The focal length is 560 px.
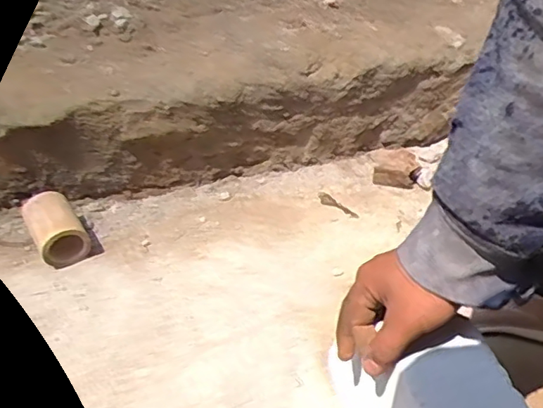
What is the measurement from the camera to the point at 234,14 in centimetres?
95.8

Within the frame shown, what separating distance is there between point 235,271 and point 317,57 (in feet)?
1.115

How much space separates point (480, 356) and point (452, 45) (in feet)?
2.052

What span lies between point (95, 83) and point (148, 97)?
7.2 cm

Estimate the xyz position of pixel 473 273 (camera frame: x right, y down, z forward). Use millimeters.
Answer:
(128, 44, 356)

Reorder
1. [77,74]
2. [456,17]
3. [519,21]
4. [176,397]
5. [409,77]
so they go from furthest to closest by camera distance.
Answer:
1. [456,17]
2. [409,77]
3. [77,74]
4. [176,397]
5. [519,21]

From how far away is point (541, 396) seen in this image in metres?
0.593

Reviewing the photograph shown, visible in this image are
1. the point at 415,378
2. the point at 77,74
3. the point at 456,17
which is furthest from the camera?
the point at 456,17

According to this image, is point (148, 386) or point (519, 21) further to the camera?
point (148, 386)

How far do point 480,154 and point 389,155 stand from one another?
53.2cm

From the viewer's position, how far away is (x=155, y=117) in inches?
30.18

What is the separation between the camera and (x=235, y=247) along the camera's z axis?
2.527 ft

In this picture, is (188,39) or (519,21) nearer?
(519,21)

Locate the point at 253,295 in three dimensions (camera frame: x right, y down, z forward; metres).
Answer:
(-0.022, 0.114, 0.704)

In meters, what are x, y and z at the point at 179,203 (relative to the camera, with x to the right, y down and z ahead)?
(-0.138, -0.001, 0.842)

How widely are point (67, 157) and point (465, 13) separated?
69.7cm

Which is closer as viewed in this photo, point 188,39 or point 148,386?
point 148,386

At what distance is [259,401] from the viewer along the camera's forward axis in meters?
0.589

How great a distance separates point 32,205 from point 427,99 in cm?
61.3

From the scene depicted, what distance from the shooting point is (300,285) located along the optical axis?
0.721 metres

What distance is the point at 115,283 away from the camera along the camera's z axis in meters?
0.718

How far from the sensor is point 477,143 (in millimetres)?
342

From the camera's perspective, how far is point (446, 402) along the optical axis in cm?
37.4
